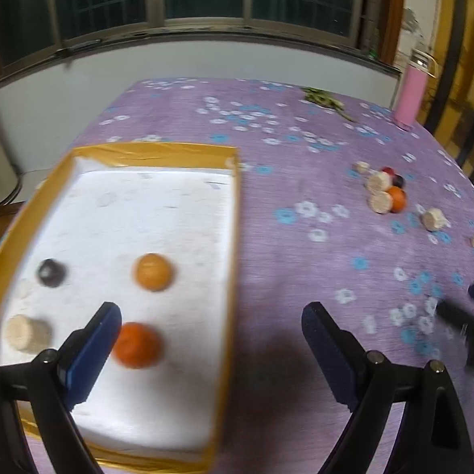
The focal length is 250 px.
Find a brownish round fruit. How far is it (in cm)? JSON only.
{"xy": [154, 274], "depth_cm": 19.0}
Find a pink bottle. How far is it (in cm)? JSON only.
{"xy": [403, 115], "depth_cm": 44.6}
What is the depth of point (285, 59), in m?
0.977
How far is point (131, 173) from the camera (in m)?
0.308
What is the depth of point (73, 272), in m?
0.215
